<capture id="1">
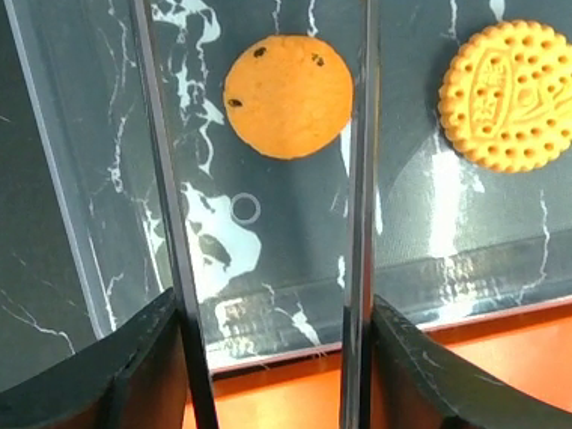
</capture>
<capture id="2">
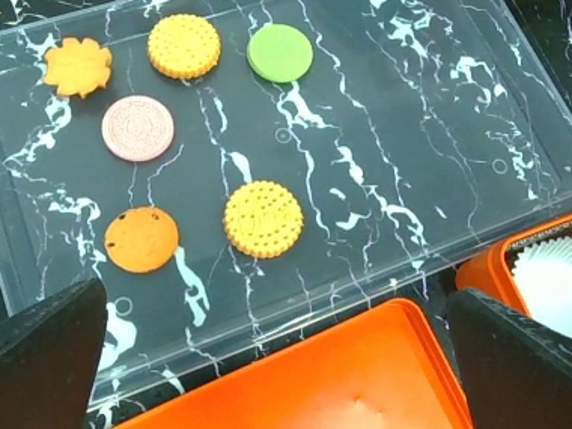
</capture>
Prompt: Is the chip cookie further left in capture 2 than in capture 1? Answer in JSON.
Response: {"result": "yes"}

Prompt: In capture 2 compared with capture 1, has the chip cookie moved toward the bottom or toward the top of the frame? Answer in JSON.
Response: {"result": "toward the bottom"}

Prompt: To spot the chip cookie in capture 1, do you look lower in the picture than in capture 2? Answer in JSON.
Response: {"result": "no"}

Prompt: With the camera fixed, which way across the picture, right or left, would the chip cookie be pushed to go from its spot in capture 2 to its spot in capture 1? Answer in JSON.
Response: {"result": "right"}

